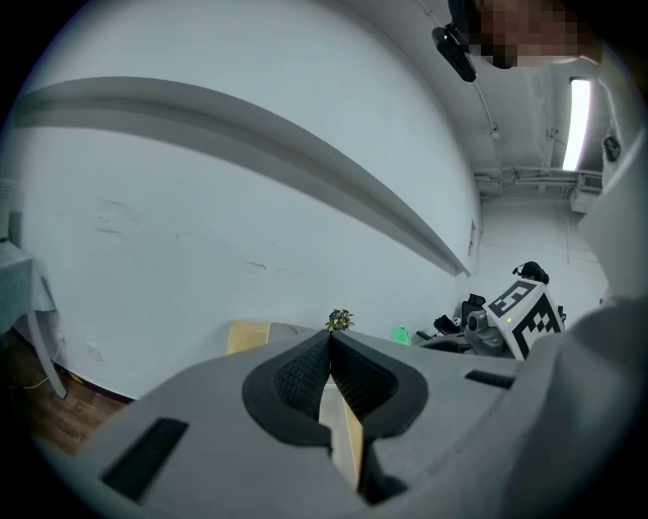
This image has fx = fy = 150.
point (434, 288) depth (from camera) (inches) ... 56
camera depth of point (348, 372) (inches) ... 3
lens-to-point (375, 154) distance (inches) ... 22
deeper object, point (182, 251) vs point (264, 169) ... point (264, 169)
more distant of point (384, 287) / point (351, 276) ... point (384, 287)
